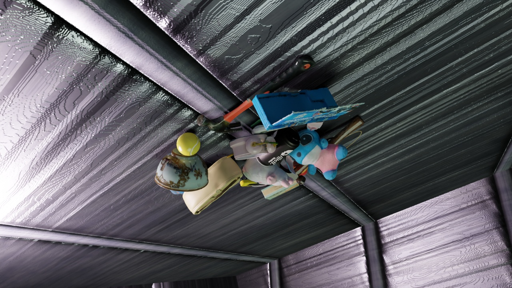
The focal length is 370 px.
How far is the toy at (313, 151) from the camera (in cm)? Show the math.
Edge pixels: (299, 131), (345, 156)
Real size ≈ 17.3 cm
Apparent size = sqrt((345 - 299)^2 + (156 - 131)^2) = 52 px
Distance from the camera = focal length * real size / apparent size = 370 * 17.3 / 52 = 123.1 cm
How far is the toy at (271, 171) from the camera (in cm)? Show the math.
Edge pixels: (243, 167), (293, 182)
Real size ≈ 18.0 cm
Apparent size = sqrt((293 - 243)^2 + (182 - 167)^2) = 52 px
Distance from the camera = focal length * real size / apparent size = 370 * 18.0 / 52 = 128.1 cm
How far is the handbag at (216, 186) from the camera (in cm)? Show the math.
Edge pixels: (185, 204), (237, 164)
Real size ≈ 22.6 cm
Apparent size = sqrt((237 - 185)^2 + (204 - 164)^2) = 66 px
Distance from the camera = focal length * real size / apparent size = 370 * 22.6 / 66 = 126.7 cm
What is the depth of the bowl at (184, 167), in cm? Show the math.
Edge pixels: (155, 173), (208, 173)
Real size ≈ 15.4 cm
Apparent size = 208 - 155 = 53 px
Distance from the camera = focal length * real size / apparent size = 370 * 15.4 / 53 = 107.5 cm
